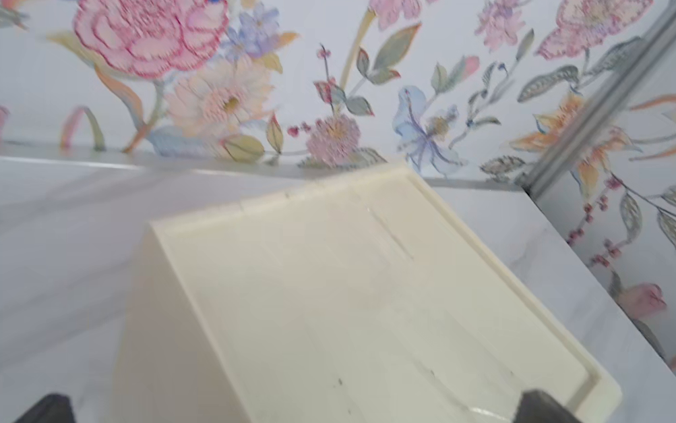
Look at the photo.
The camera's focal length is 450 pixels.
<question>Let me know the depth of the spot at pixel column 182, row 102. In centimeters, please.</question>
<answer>54.7</answer>
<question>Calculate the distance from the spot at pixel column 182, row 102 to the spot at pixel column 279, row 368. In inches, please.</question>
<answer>17.2</answer>
